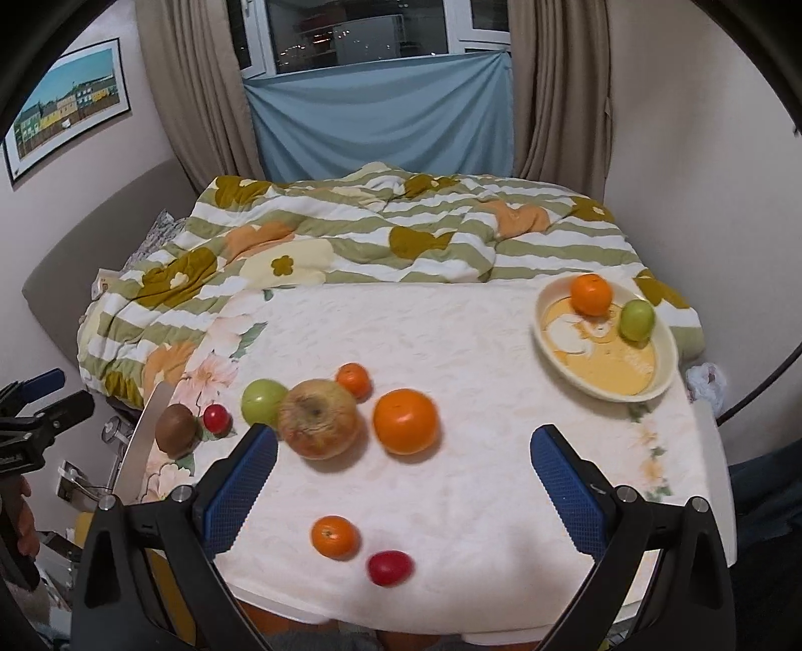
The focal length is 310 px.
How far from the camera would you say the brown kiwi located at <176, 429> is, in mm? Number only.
262
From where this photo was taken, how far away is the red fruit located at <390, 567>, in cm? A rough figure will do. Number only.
18
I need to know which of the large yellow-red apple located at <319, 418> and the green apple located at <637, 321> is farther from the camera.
green apple
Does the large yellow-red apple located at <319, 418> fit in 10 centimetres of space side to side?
yes
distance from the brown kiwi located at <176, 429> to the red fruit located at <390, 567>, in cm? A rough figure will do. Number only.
26
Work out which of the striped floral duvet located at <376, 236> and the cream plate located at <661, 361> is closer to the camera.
cream plate
